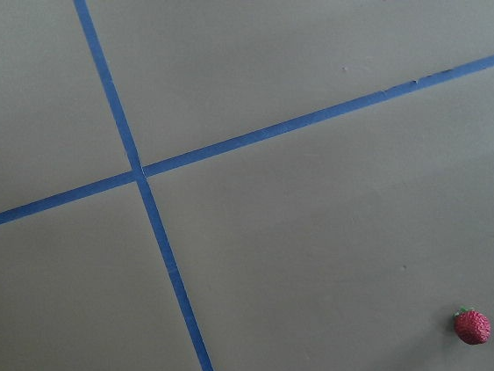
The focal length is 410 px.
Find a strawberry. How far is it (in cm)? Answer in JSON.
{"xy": [472, 325], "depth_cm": 36.7}
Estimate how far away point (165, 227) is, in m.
0.371
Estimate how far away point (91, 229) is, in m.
0.367
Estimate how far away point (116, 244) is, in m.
0.369
